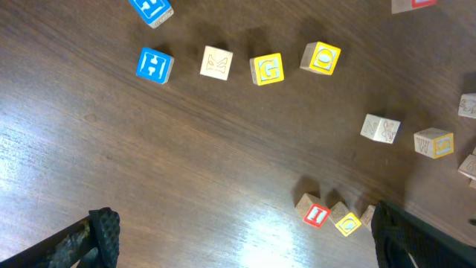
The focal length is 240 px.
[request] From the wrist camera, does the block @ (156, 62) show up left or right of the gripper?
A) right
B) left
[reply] B
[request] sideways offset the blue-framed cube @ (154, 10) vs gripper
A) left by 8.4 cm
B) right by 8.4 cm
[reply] A
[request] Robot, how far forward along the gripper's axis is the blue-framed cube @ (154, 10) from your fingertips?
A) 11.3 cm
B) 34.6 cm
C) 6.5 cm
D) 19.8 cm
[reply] D
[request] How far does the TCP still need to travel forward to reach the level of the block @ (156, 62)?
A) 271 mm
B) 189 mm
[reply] B
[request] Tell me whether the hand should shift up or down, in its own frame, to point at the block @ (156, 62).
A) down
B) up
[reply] B
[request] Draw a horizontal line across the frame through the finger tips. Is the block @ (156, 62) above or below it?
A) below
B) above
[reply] B
